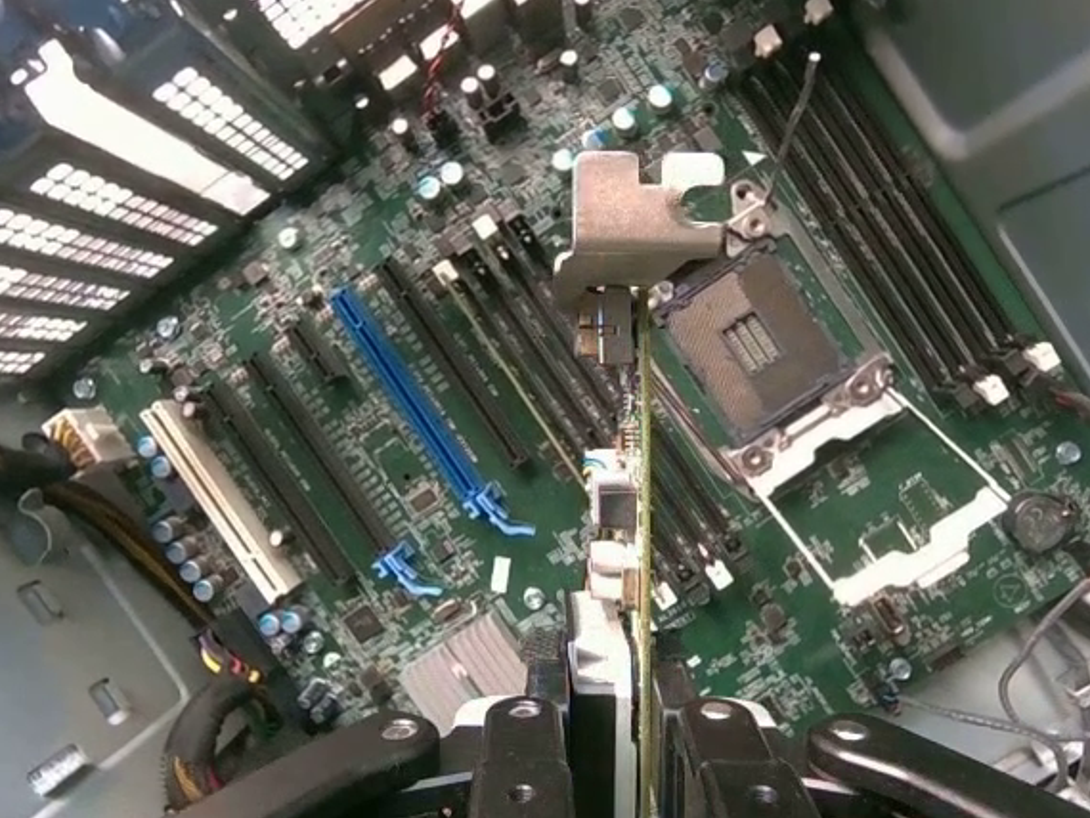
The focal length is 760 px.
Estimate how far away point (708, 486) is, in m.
0.28
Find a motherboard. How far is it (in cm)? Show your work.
Pixel: (364, 415)
Edge pixels: (269, 644), (957, 200)
Span in pixels = √((957 - 269)² + (644 - 200)²) = 819 px
True span ≈ 30.5 cm
Distance from the camera = focal length · true span / span in pixels = 760 · 30.5 / 819 = 28.3 cm
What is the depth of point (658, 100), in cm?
26.7
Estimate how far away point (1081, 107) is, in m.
0.20
